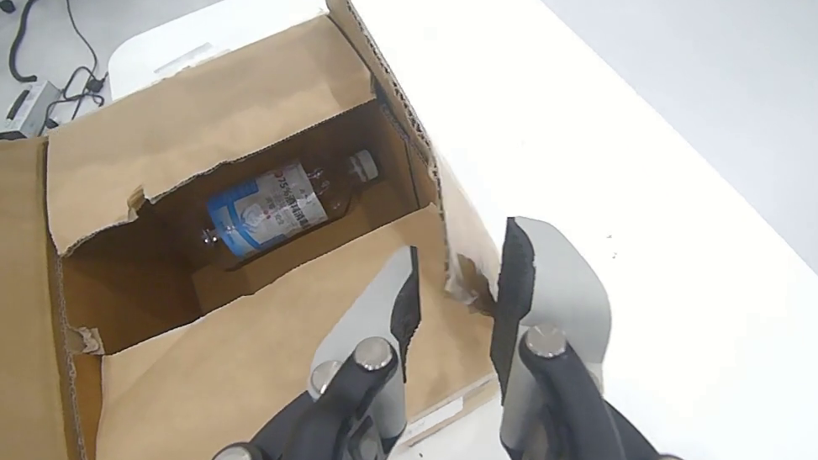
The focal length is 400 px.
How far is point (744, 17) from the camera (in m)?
1.427
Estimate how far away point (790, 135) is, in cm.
119.3
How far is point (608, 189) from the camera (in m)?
0.421
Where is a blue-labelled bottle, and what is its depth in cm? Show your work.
Position in the image: (274, 212)
Endpoints: (201, 241), (374, 161)
Span in pixels = sqrt((374 - 201)^2 + (241 - 161)^2) = 191 px
True span: about 18.0 cm
Depth = focal length * true span / span in pixels = 400 * 18.0 / 191 = 37.7 cm
